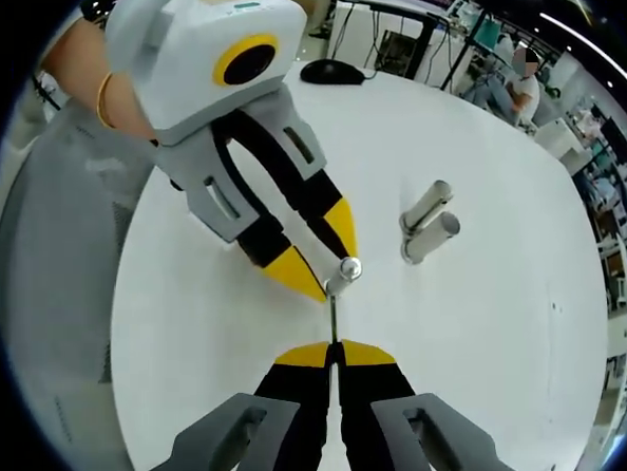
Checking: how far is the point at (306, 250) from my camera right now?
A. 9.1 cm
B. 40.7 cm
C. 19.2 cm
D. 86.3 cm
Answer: C
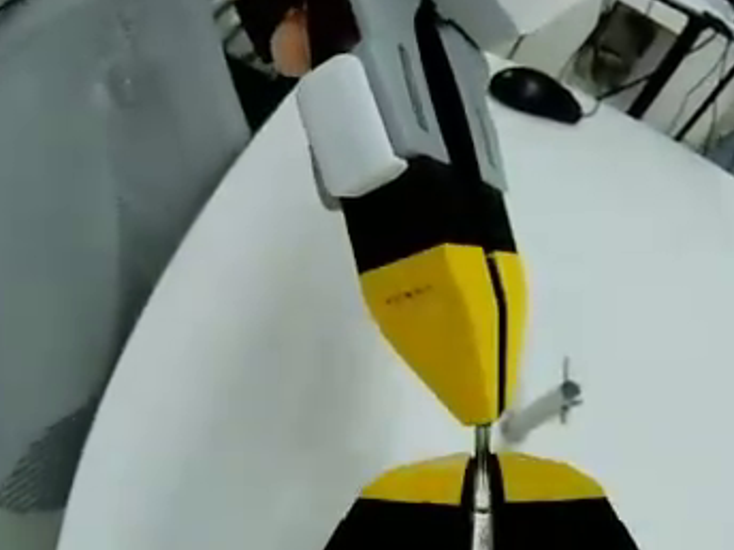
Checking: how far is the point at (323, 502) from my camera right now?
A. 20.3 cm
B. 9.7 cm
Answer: A
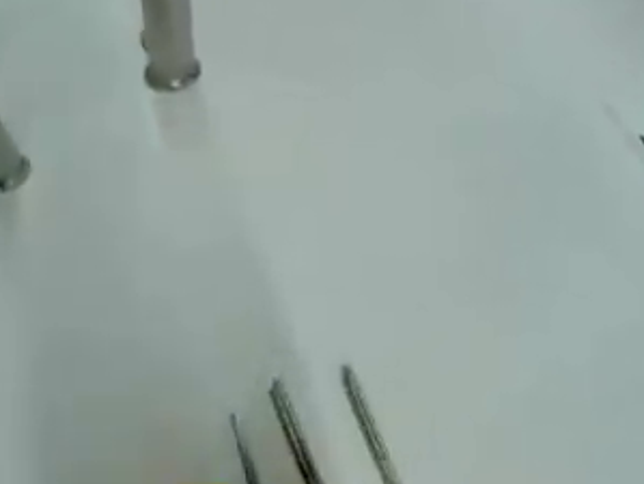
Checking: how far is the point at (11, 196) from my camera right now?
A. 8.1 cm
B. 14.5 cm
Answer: B
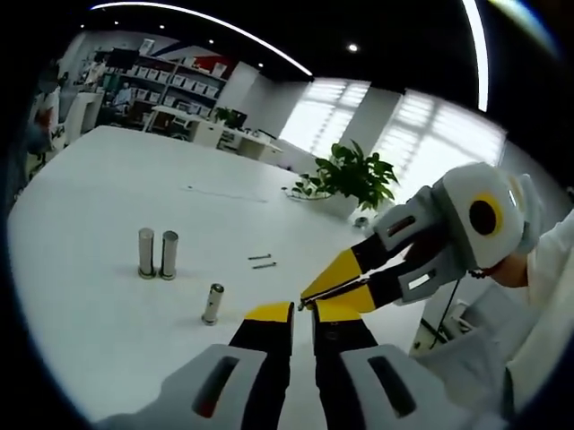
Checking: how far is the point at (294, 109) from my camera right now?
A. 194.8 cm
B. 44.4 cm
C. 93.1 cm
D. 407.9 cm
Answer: D
